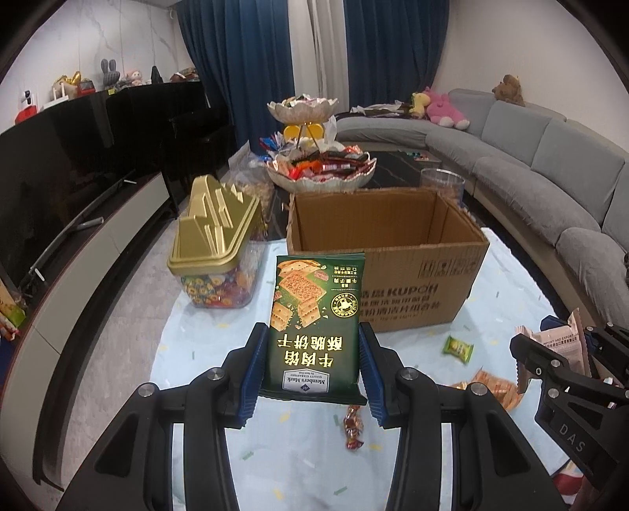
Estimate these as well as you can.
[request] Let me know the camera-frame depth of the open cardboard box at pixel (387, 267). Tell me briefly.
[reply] Estimated at 23.9cm.
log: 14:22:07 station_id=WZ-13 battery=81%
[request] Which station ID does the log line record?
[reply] The log line records the station ID WZ-13.
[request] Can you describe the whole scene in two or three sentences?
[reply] A black gripper with blue inner pads holds a snack packet above a table with a pale cover in a living room. On the table are an open cardboard box, a clear tub with a gold-coloured lid, scattered wrapped snacks and a tiered stand full of treats. A long grey sofa with plush toys runs along the right, a low cabinet with a large black screen is on the left, and dark blue curtains hang at the back.
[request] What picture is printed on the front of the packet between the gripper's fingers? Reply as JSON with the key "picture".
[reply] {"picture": "golden-brown crackers or biscuits"}
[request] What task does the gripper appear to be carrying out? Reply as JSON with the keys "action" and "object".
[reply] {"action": "holding up, possibly to pack away", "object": "snack packet"}
